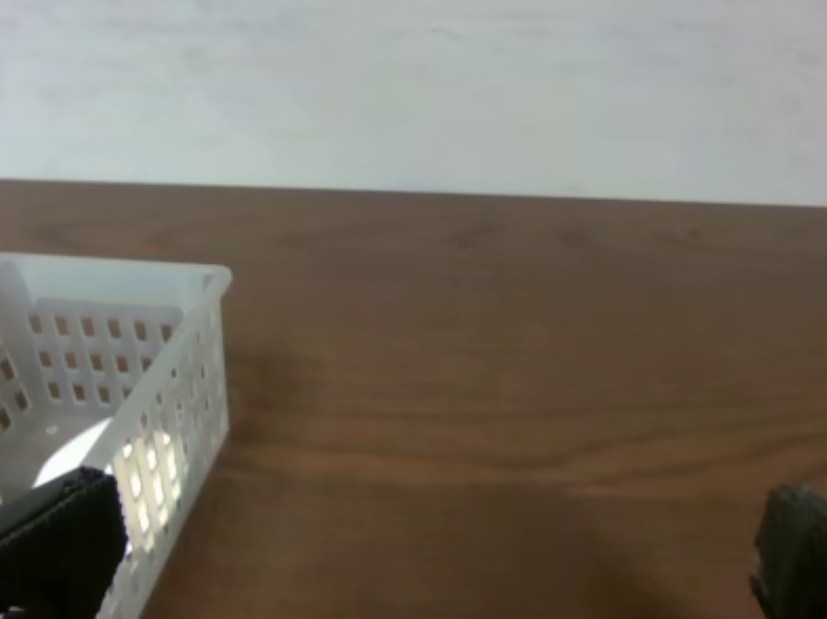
Question: In the direction the gripper is pointing, how far off is the white basket at (66, 340)?
Answer: 218 mm

Question: L/R offset to the white basket at (66, 340) from the tips?
Answer: 182 mm left

